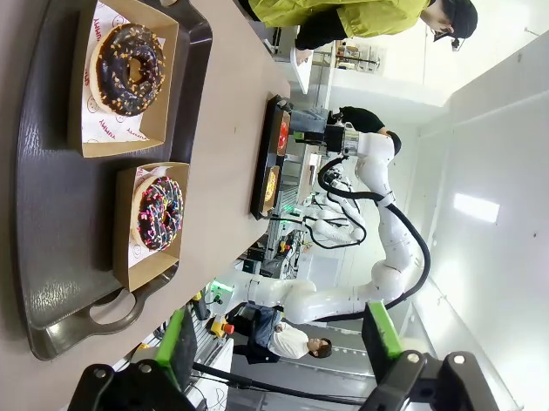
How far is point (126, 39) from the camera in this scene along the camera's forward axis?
23.2cm

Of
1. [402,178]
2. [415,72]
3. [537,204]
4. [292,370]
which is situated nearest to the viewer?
[537,204]

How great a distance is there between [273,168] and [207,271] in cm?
42.3

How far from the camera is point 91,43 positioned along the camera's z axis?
0.225 meters

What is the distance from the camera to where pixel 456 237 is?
3.099m

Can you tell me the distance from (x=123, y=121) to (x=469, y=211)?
133.38 inches

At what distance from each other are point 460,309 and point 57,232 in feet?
10.667

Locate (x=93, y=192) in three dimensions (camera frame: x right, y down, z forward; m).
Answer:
(-0.187, -0.014, 0.290)

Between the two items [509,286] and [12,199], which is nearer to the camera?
[12,199]

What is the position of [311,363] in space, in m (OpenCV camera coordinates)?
(0.528, 2.259, 4.106)

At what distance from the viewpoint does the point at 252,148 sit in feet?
2.767

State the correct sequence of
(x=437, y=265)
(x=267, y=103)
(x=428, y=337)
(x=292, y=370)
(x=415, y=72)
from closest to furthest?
1. (x=267, y=103)
2. (x=428, y=337)
3. (x=437, y=265)
4. (x=292, y=370)
5. (x=415, y=72)

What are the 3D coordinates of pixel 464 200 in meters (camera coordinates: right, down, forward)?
(2.089, -0.057, 3.050)

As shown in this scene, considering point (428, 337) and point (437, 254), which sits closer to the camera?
point (428, 337)

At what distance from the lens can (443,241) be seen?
11.288 ft

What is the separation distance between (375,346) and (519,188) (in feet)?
8.756

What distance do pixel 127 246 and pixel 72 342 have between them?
0.121m

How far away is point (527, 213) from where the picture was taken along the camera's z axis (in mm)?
1807

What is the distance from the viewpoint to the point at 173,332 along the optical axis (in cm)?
11.1

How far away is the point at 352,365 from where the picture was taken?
13.624 ft

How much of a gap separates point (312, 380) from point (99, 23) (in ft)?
14.759

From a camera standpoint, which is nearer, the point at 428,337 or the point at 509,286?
the point at 509,286

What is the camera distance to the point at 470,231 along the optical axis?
9.136ft
